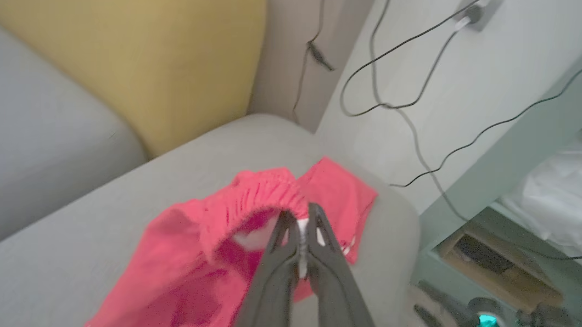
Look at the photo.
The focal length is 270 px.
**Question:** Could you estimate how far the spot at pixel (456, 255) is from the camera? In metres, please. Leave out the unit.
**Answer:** 0.79

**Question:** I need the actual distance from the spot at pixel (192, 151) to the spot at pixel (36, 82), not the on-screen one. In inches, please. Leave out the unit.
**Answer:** 13

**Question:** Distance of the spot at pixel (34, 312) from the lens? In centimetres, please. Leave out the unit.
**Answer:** 26

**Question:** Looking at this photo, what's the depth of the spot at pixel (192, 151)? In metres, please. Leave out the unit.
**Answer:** 0.49

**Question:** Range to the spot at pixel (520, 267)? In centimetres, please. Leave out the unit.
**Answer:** 74

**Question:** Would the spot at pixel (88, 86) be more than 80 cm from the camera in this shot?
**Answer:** no

